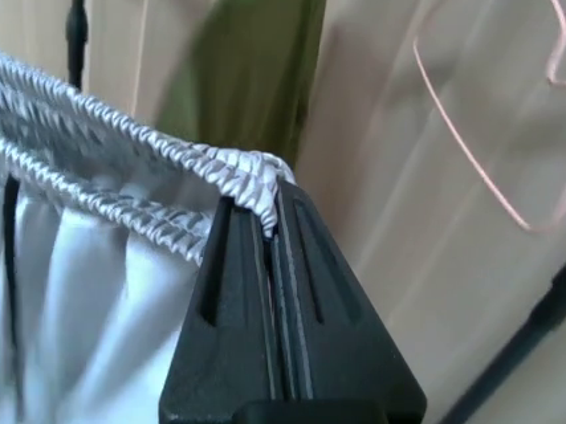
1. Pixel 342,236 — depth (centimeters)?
77.9
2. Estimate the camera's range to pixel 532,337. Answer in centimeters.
46.8
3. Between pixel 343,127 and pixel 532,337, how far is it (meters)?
0.376
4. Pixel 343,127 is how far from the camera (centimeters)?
68.9
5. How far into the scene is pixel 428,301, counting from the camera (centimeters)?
77.4
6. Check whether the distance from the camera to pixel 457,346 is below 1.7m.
yep
